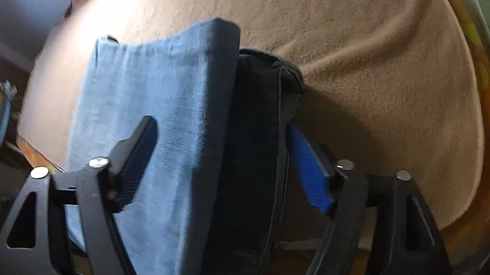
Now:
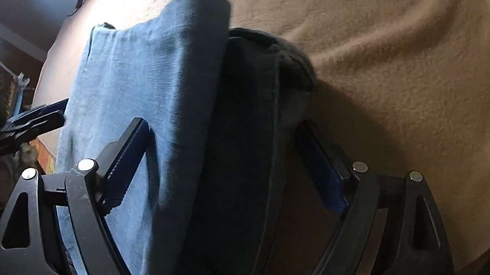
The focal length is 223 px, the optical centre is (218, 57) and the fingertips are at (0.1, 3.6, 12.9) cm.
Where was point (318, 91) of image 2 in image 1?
[305, 94]
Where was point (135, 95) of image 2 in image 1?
[157, 102]
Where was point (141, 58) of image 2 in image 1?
[160, 70]
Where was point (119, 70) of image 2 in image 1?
[135, 81]
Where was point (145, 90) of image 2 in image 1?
[168, 97]
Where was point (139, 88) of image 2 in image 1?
[161, 96]
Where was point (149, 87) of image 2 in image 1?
[172, 95]
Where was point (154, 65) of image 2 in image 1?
[176, 76]
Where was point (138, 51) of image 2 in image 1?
[156, 63]
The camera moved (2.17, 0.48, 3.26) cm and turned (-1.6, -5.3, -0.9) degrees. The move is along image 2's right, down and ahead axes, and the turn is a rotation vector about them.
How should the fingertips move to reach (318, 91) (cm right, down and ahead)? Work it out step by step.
Match in image 1: (305, 94)
Lens distortion: small
With the camera's turn undone = (305, 94) rotated by (1.6, 5.3, 0.9) degrees = (329, 91)
Disparity in x = 329 - 318 = 11 px
Pixels from centre = 329 - 218 = 111 px
Depth = (focal length * move right - pixels from centre * move ahead) / disparity = (223 * 2.17 - 111 * 3.26) / 11 = (483.91 - 361.86) / 11 = 122.05 / 11 = 11.1 cm
Right of the camera ≈ 5.4 cm
Down from the camera ≈ 1.9 cm
From the fingertips = (right, down, depth) - fingertips = (5.4, 1.9, 11.1) - (0.1, 3.6, 12.9) = (5.3, -1.7, -1.8) cm
Between the fingers? no
